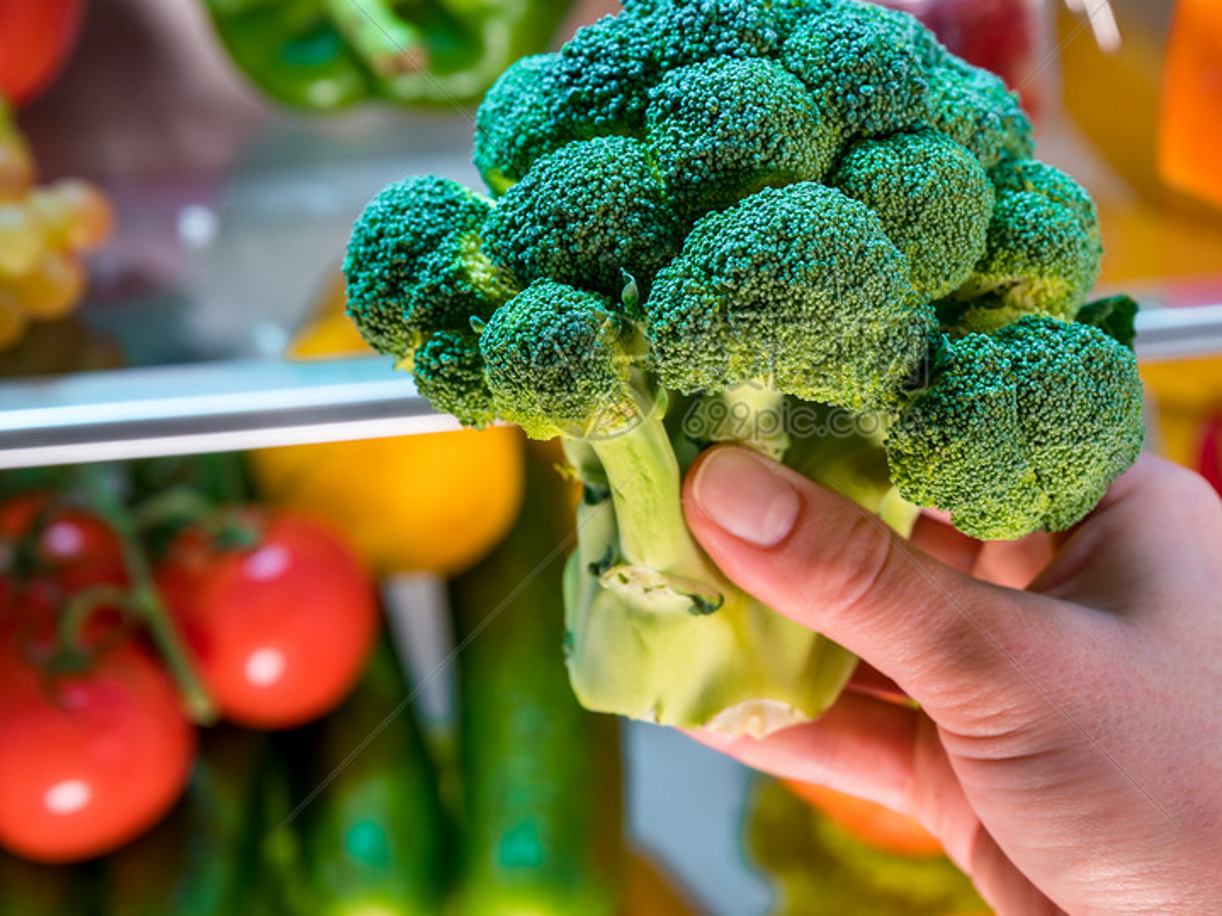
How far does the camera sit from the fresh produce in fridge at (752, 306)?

49.0 cm

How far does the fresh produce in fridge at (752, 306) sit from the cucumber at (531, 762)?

27.3 cm

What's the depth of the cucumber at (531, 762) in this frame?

73.7 cm

